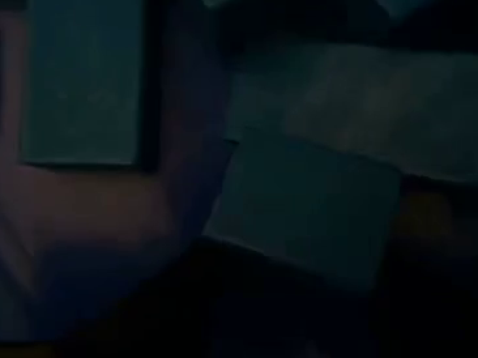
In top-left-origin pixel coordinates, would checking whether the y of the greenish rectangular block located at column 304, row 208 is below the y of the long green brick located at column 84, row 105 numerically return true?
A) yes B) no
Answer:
B
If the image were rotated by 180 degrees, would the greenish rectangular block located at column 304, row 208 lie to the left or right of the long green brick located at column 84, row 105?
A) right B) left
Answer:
B
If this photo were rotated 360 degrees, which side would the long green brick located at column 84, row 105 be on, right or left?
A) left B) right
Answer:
A
